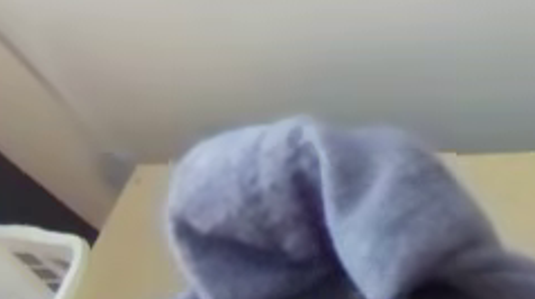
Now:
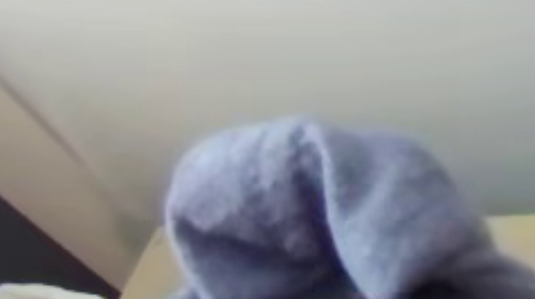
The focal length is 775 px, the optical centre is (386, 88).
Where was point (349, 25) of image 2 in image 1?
out of view
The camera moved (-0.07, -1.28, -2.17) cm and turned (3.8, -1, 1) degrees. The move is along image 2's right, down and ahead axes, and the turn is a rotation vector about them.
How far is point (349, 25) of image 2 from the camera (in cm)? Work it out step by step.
In image 1: out of view, so can't triangulate
Estimated depth ≈ 76.1 cm
